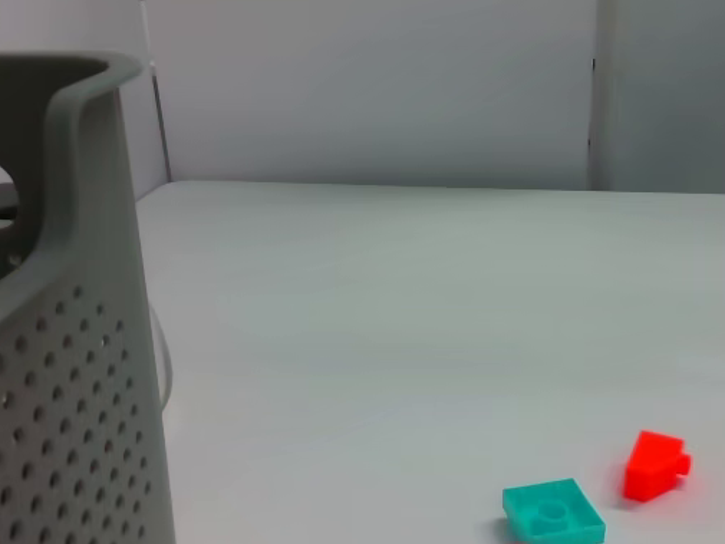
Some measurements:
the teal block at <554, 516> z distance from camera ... 0.35 meters
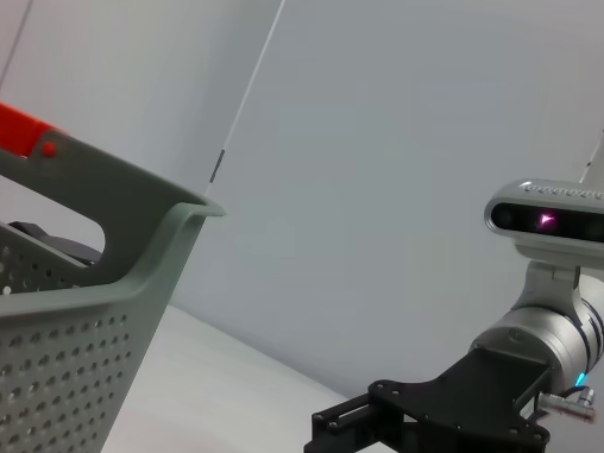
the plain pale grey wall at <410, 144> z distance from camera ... 0.85 meters
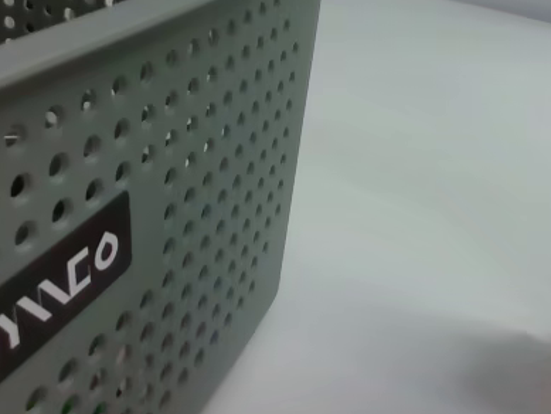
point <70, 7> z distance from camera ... 0.37 meters
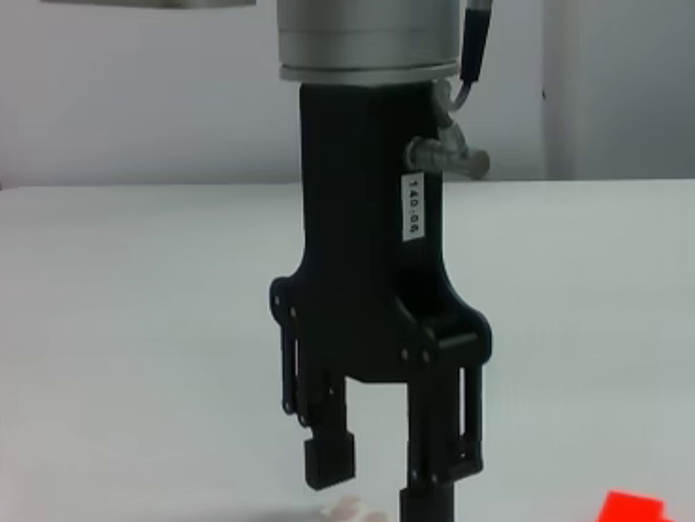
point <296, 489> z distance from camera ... 0.44 meters
